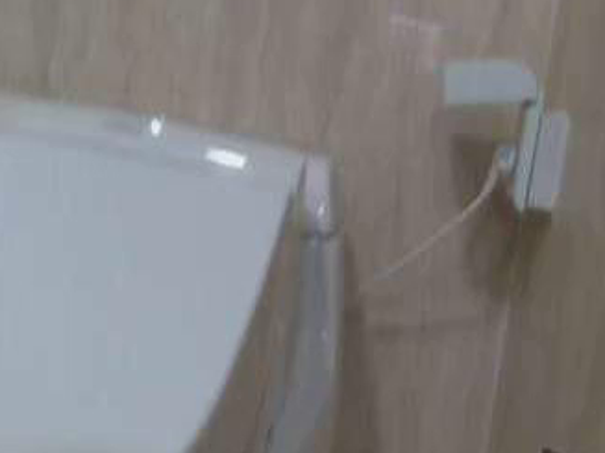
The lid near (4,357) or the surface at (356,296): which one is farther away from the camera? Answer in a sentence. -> That would be the surface at (356,296).
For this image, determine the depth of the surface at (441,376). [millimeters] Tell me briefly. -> Depth: 823 mm.
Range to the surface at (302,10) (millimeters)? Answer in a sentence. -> It's roughly 852 mm from the lens.
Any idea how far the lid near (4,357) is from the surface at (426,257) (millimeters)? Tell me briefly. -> Somewhere around 562 mm.
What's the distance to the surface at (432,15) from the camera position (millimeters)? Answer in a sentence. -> The surface at (432,15) sits about 823 mm away.
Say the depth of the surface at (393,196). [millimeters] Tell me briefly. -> About 842 mm from the camera.
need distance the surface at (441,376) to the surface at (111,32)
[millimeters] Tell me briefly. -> Just about 584 mm.
